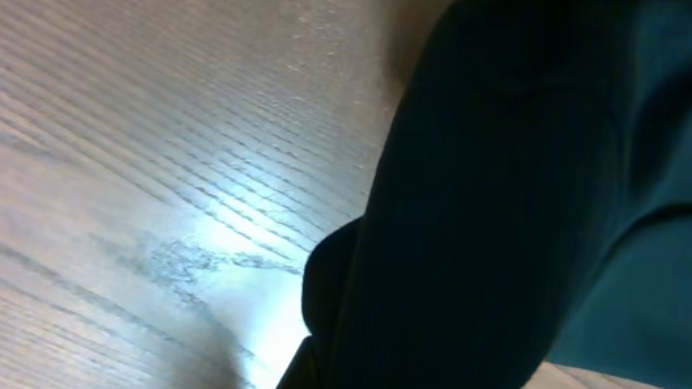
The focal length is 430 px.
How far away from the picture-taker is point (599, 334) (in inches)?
8.74

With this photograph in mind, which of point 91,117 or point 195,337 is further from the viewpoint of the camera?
point 195,337

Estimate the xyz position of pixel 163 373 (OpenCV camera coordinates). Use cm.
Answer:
(-11.1, 10.9, 25.3)

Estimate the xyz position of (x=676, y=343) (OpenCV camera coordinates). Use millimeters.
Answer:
(174, 79, 221)

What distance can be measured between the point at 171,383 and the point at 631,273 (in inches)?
10.47

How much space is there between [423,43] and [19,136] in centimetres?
21.4

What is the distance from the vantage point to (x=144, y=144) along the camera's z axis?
221 mm

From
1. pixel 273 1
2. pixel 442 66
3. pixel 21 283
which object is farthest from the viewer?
pixel 21 283

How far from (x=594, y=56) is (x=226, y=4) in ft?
0.545

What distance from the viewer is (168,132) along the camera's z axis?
220mm

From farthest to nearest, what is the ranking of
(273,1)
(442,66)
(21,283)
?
(21,283) > (273,1) > (442,66)

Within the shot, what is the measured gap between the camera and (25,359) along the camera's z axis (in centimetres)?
25.0

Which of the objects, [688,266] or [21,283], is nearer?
[688,266]

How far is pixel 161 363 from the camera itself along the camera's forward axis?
251mm

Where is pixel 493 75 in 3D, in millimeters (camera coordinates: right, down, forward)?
(62, -50, 179)

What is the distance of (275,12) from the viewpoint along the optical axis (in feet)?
0.681

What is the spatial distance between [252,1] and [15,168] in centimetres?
15.4

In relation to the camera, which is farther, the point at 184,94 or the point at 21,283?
the point at 21,283

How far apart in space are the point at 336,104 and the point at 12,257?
0.201 m

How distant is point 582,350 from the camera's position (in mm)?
227

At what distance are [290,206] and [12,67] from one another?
0.155m

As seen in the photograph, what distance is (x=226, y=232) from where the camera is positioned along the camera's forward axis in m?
0.233

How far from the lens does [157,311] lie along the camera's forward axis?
0.243m
